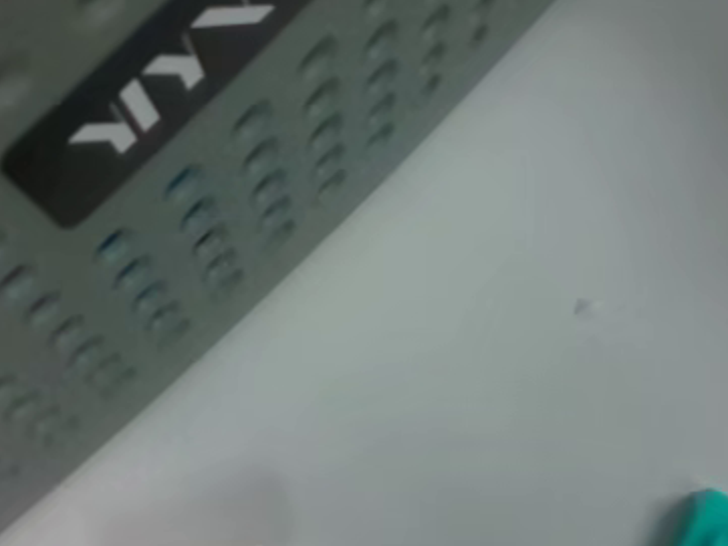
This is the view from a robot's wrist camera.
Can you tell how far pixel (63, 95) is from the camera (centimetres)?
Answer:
10.0 cm
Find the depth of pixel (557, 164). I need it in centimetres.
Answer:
21.6 cm
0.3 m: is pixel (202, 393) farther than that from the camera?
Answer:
no
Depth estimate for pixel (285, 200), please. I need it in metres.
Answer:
0.164 m
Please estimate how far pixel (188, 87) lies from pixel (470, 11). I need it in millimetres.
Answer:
64 mm
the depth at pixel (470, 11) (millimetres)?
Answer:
169 mm
